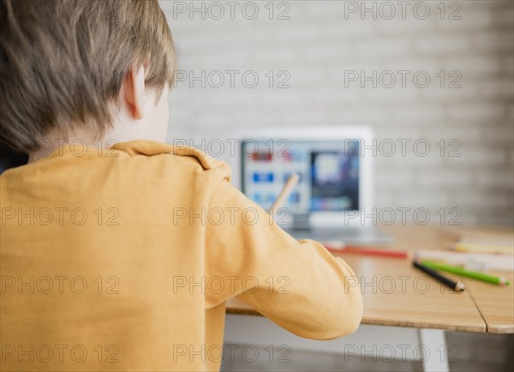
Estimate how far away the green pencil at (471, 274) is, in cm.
88.9
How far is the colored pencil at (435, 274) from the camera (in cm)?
85.1
